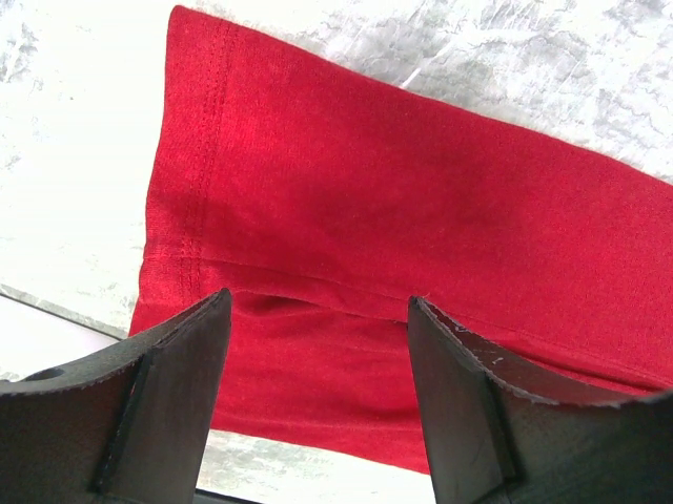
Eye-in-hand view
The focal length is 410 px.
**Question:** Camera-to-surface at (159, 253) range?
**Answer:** About 0.174 m.

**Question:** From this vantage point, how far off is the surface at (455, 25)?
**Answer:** Looks like 0.166 m.

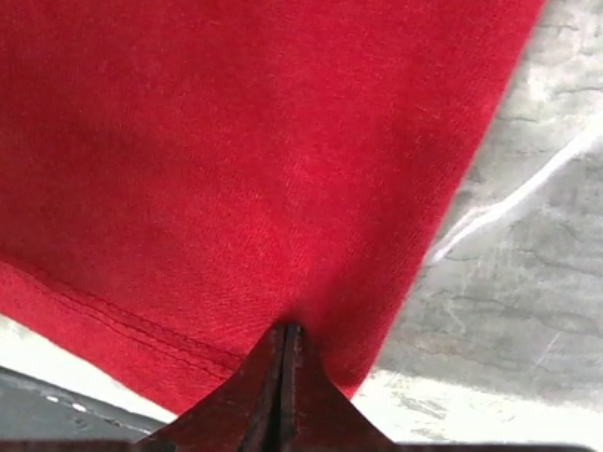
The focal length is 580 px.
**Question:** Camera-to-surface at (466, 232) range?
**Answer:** About 0.113 m.

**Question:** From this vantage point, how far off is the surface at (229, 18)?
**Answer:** Looks like 0.099 m.

